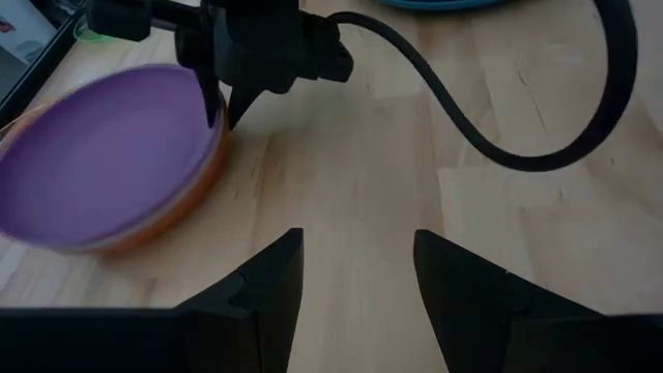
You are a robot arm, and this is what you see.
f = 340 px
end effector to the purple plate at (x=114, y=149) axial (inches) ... 7.7
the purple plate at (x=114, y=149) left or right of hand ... left
